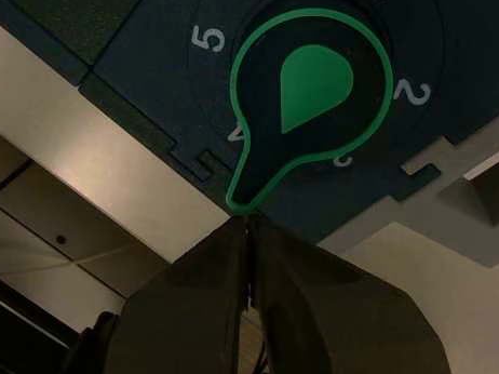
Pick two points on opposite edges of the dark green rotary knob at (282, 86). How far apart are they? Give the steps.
Real size ≈ 3.9 cm
Endpoints: (250, 32), (326, 159)
Apparent size = √((326 − 250)² + (159 − 32)²) = 148 px
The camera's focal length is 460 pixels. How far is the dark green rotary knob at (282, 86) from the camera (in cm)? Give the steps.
Depth = focal length × real size ÷ apparent size = 460 × 3.9 ÷ 148 = 12.1 cm
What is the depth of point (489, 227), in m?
0.150
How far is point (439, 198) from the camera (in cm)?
14.9
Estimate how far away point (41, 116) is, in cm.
27.0
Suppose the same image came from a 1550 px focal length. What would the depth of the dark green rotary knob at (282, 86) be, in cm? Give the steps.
Depth = focal length × real size ÷ apparent size = 1550 × 3.9 ÷ 148 = 40.8 cm
